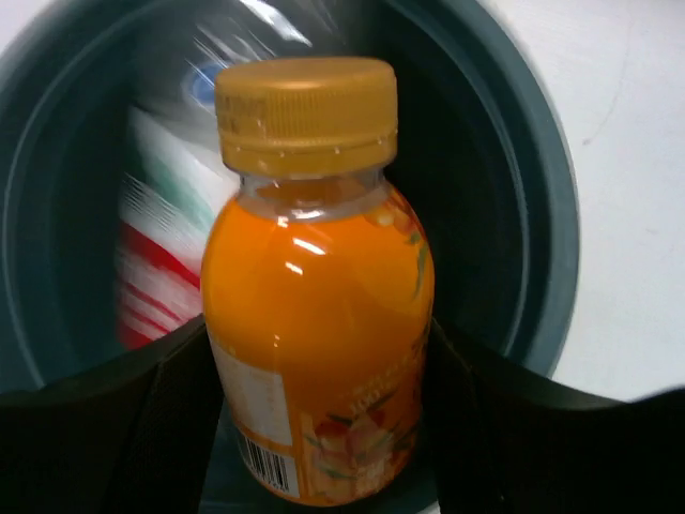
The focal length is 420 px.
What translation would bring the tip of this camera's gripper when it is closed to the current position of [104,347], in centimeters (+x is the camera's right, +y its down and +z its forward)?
(-10.7, 2.3, 4.8)

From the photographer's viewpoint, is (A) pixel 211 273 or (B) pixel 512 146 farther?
(B) pixel 512 146

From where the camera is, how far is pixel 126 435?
76 millimetres

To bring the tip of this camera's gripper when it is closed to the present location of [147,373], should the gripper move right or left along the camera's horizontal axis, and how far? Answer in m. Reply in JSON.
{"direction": "left", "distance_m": 0.033}

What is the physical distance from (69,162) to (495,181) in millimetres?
170

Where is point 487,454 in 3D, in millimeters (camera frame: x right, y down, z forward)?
(26, 34, 74)

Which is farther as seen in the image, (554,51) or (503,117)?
(554,51)

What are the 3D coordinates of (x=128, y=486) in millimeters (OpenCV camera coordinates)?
(-40, 42, 77)

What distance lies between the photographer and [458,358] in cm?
9.5

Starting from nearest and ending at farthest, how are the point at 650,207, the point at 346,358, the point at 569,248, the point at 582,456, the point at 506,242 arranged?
the point at 582,456
the point at 346,358
the point at 569,248
the point at 506,242
the point at 650,207

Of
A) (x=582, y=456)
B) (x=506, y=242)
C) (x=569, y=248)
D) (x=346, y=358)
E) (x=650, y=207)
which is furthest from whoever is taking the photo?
(x=650, y=207)

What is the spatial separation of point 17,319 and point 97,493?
0.135m

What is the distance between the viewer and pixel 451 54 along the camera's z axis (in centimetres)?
14.2

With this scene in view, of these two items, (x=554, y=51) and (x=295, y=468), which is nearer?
(x=295, y=468)

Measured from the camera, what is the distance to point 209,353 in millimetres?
119

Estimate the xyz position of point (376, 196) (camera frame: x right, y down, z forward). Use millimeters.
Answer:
(8, -16, 100)

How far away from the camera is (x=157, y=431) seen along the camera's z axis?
3.47 inches

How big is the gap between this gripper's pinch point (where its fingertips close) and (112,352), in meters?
0.119

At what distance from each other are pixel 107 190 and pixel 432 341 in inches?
6.17

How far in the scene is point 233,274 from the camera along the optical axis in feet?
0.317

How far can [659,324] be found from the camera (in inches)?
13.97

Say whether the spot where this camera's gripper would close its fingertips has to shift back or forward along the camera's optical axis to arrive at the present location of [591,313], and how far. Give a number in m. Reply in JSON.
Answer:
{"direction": "forward", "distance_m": 0.212}

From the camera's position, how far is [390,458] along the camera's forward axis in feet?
0.393

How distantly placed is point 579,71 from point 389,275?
1.216ft

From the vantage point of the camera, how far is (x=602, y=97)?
36.0 cm

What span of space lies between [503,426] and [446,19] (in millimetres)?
129

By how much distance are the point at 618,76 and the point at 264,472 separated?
1.366 feet
